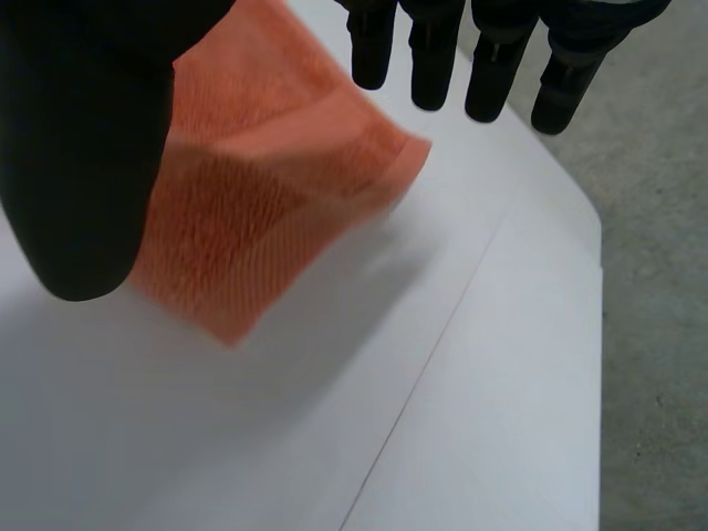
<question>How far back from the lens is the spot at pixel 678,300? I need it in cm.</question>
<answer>58.9 cm</answer>
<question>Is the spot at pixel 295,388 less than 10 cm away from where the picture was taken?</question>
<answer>No</answer>
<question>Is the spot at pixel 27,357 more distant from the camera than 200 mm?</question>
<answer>No</answer>
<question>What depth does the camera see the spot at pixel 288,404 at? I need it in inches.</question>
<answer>6.0 in</answer>
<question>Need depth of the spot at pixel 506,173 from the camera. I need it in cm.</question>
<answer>41.0 cm</answer>
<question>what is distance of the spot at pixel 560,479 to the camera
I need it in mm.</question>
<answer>222 mm</answer>
